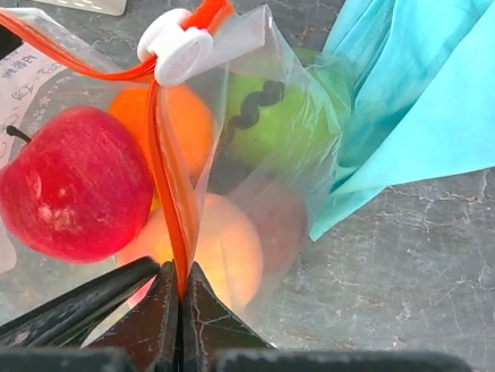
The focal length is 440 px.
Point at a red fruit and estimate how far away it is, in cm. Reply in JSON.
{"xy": [75, 193], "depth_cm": 20.6}
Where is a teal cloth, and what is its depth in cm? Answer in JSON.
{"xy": [440, 33], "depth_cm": 28.7}
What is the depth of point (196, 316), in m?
0.097
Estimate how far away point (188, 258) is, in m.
0.126
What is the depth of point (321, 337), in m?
0.347
